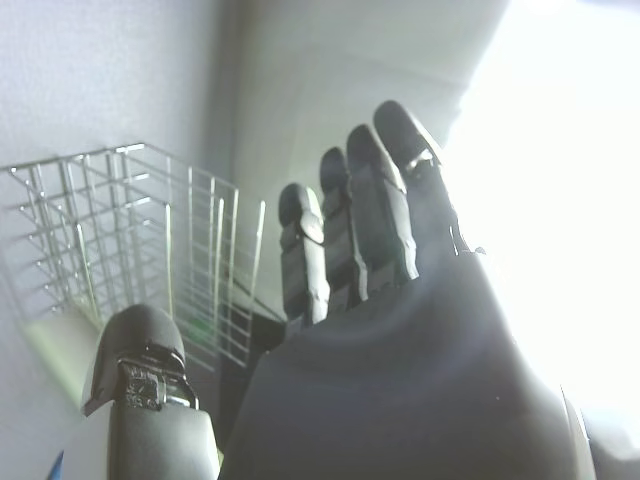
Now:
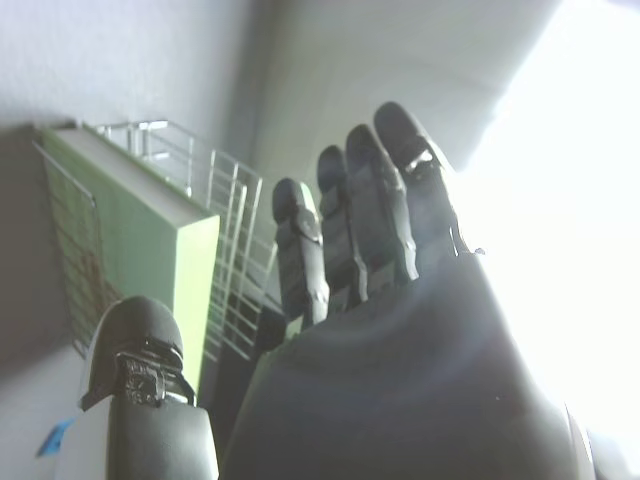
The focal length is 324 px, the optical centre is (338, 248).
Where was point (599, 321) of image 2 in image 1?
[584, 299]
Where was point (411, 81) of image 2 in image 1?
[377, 84]
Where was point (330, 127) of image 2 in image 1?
[307, 135]
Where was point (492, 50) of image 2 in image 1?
[450, 48]
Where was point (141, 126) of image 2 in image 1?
[118, 150]
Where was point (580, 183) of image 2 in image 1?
[548, 167]
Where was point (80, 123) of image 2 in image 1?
[60, 155]
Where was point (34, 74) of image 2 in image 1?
[10, 111]
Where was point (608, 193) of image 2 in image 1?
[576, 174]
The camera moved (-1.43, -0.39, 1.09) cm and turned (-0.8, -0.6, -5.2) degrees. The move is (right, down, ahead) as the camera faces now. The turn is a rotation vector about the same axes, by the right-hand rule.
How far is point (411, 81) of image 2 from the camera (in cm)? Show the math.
Same point in image 1: (377, 84)
Lens distortion: small
With the camera's turn undone = (377, 84) rotated by (0.8, 0.6, 5.2) degrees = (396, 82)
Parallax in x = 396 - 411 = -15 px
Pixels from centre = 396 - 338 = 58 px
Depth = (focal length * move right - pixels from centre * move ahead) / parallax = (324 * (-1.43) - 58 * 1.09) / (-15) = (-463.32 - 63.22) / (-15) = -526.54 / (-15) = 35.1 cm
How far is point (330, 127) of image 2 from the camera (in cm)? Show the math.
Same point in image 1: (307, 135)
Lens distortion: small
With the camera's turn undone = (307, 135) rotated by (0.8, 0.6, 5.2) degrees = (321, 128)
Parallax in x = 321 - 330 = -9 px, too small to triangulate
Depth by eye ~ 39.0 cm
